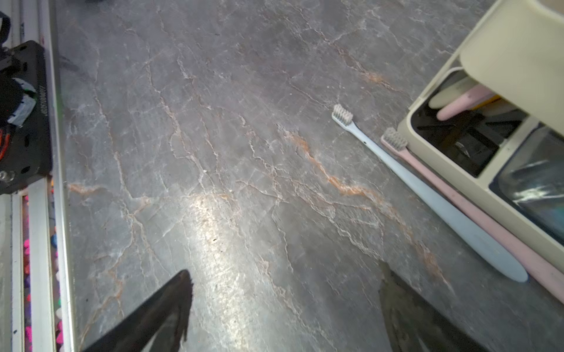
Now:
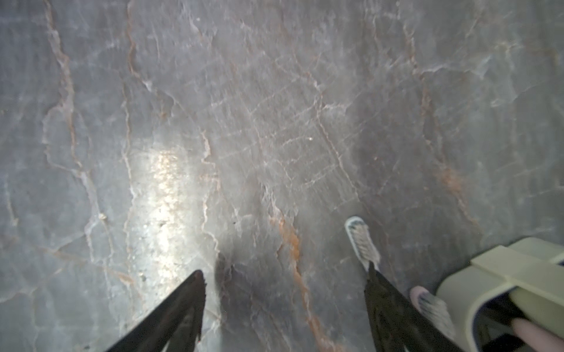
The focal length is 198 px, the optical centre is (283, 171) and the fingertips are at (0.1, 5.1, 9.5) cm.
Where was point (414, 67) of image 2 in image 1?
[328, 42]
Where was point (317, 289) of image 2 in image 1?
[326, 161]
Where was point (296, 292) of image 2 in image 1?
[315, 167]
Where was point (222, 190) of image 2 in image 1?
[257, 135]
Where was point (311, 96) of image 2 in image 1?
[283, 77]
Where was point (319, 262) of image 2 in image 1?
[320, 147]
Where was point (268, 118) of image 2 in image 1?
[267, 95]
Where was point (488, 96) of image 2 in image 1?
[373, 34]
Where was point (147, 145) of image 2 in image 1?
[216, 131]
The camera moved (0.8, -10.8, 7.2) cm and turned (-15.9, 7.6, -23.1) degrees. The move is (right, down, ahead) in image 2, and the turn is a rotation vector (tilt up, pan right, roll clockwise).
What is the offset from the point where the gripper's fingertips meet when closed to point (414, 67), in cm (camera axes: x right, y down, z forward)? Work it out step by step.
Match in image 1: (328, 42)
Lens distortion: small, but non-square pixels can throw off triangulation
Estimated depth ≈ 11.5 cm
Right of the camera ≈ 7.6 cm
Down from the camera ≈ -5.6 cm
Offset = (right, down, depth) - fingertips = (7.6, -5.6, 11.5) - (0.1, 5.1, 9.5) = (7.5, -10.7, 2.0) cm
Is that point where the fingertips would close? no
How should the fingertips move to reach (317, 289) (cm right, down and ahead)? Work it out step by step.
Match in image 1: (326, 161)
Lens distortion: small
Without the rotation = (326, 161) rotated by (15.9, -7.6, 23.1) degrees = (312, 119)
Disparity in y = 119 - 289 = -170 px
Pixels from centre = 119 - 171 = -52 px
Depth = (focal length × move down - pixels from centre × move ahead) / disparity = (198 × (-10.8) - (-52) × 7.2) / (-170) = (-2138.4 - (-374.4)) / (-170) = -1764 / (-170) = 10.4 cm
Right of the camera ≈ 1.8 cm
Down from the camera ≈ 5.8 cm
Offset = (right, down, depth) - fingertips = (1.8, 5.8, 10.4) - (0.1, 5.1, 9.5) = (1.7, 0.7, 0.9) cm
Is that point where the fingertips would close? maybe
